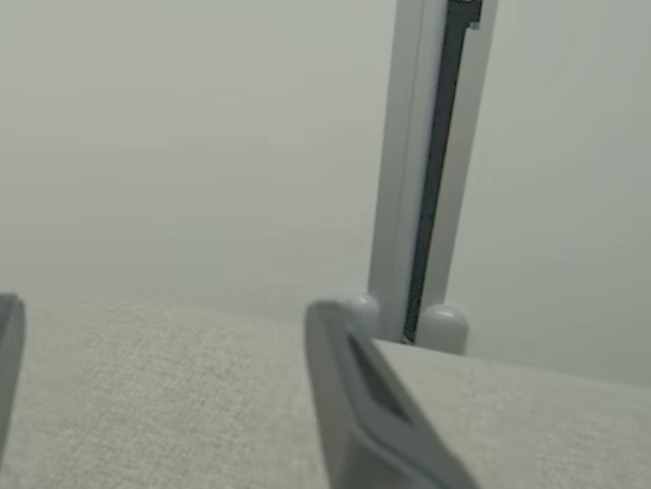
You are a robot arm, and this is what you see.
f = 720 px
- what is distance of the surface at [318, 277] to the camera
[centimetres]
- 63.9 cm.
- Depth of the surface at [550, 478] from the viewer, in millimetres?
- 269 mm.
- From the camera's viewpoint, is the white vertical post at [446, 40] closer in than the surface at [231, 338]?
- No.
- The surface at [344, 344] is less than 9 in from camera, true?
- Yes.
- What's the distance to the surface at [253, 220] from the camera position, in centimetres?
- 62.9 cm.
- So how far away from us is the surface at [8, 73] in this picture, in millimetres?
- 621 mm.
